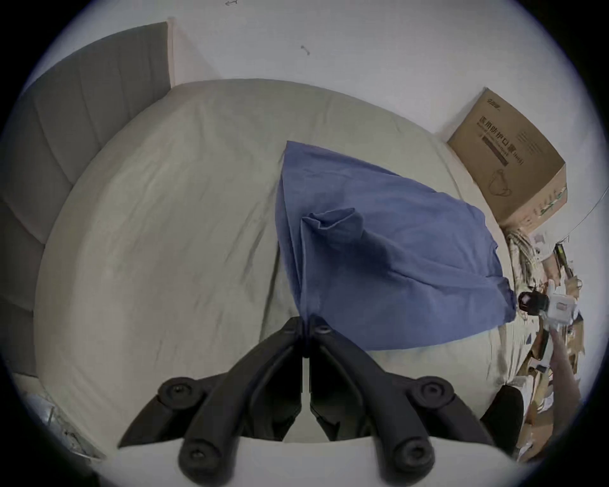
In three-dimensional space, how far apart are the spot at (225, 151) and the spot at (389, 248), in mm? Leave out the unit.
307
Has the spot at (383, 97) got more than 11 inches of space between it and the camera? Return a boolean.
true
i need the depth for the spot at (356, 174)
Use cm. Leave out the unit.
30.7
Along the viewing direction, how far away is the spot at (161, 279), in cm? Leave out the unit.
16.0
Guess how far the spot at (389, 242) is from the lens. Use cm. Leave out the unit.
23.7
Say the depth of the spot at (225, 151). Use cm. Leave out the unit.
26.9
